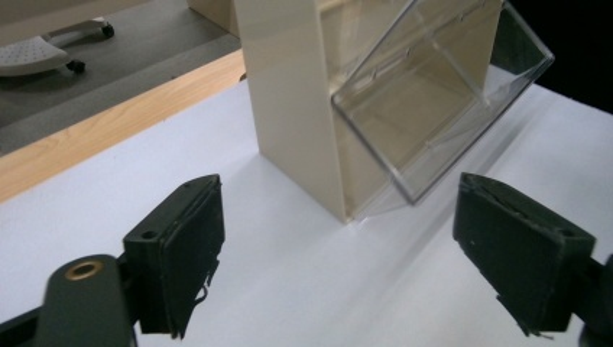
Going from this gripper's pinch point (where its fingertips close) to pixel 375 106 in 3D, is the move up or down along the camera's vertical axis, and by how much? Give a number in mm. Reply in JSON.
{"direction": "up", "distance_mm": 56}

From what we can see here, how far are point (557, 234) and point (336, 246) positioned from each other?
220 mm

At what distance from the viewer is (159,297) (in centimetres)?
6.4

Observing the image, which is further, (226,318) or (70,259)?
(70,259)

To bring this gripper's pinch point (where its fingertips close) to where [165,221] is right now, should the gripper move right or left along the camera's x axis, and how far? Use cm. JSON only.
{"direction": "left", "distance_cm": 4.0}

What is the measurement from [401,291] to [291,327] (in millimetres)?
91

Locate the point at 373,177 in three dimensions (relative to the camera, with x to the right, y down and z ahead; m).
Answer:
(0.060, 0.003, 0.284)

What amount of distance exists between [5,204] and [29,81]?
154.8 centimetres

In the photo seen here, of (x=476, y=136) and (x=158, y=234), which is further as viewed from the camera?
(x=476, y=136)

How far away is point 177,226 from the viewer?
0.069 metres

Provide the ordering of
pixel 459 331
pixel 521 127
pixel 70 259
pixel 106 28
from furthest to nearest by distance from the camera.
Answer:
pixel 106 28 > pixel 521 127 > pixel 70 259 > pixel 459 331

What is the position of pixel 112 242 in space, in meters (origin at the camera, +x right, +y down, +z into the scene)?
(-0.172, 0.060, 0.275)

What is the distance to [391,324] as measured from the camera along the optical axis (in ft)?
0.772

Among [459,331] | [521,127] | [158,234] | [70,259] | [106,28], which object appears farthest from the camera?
[106,28]

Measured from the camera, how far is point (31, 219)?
11.38 inches

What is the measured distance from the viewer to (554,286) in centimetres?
6.4

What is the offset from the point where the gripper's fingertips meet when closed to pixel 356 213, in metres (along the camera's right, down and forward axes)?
(0.037, 0.029, 0.179)

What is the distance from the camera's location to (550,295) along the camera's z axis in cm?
6.5

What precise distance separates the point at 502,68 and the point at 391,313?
30.2 centimetres

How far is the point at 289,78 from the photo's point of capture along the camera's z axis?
0.226m

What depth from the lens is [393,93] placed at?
0.777ft

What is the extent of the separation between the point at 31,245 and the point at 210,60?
55.73 inches

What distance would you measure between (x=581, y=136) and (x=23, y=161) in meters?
0.645

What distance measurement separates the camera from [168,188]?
1.021ft

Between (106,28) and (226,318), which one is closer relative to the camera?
(226,318)

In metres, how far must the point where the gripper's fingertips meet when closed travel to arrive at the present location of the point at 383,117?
0.131

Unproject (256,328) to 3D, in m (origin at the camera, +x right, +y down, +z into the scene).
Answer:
(-0.037, 0.116, 0.233)
